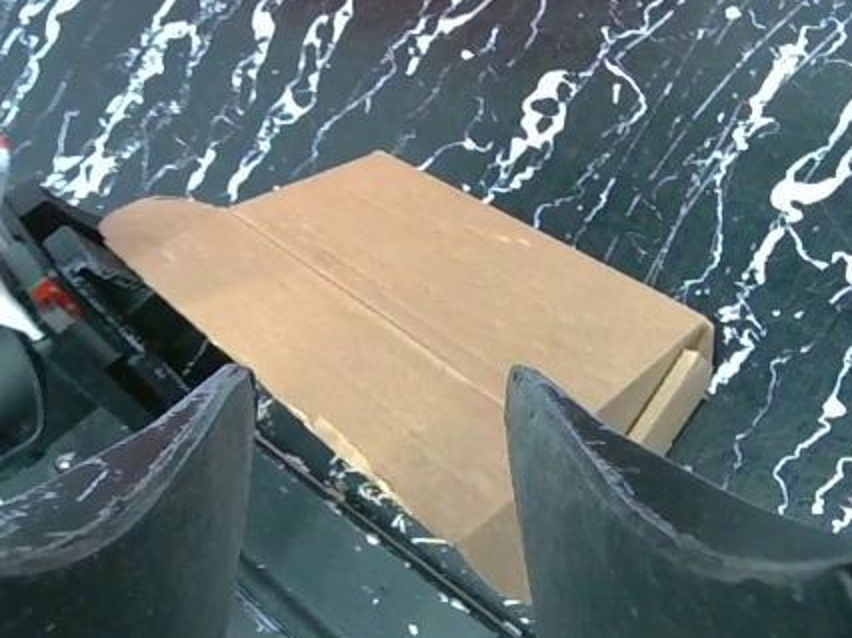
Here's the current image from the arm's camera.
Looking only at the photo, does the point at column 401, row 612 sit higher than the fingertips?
no

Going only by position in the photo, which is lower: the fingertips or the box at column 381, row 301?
the fingertips

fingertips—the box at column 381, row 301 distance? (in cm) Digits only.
12.8

